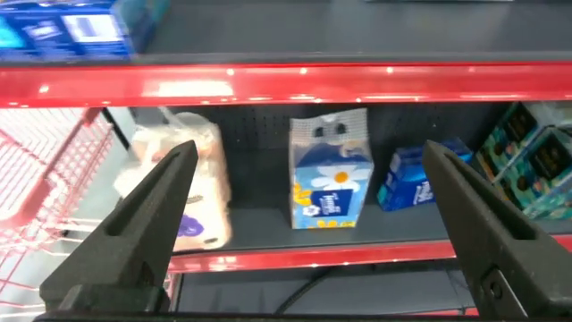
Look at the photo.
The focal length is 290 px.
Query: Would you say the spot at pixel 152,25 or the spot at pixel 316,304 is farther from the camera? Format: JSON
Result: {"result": "spot at pixel 316,304"}
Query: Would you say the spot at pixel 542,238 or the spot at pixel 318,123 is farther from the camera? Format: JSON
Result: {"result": "spot at pixel 318,123"}
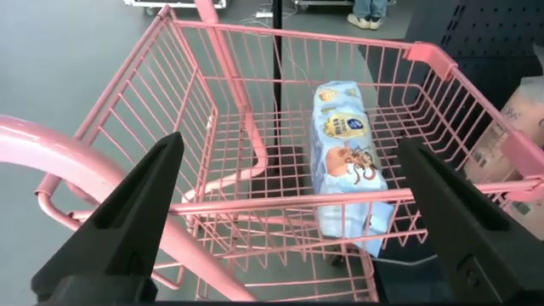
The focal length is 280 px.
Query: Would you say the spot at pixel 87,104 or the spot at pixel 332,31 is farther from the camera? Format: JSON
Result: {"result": "spot at pixel 332,31"}
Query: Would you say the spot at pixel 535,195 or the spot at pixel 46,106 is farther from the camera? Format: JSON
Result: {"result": "spot at pixel 46,106"}
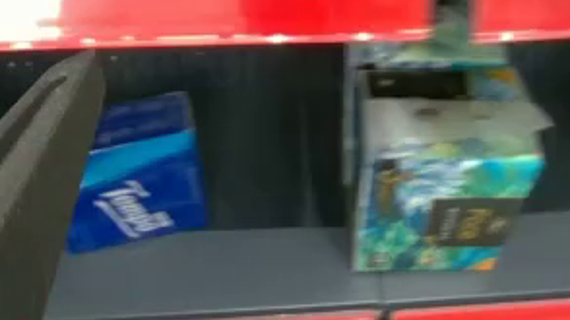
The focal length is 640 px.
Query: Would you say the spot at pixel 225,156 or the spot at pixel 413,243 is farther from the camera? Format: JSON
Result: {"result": "spot at pixel 225,156"}
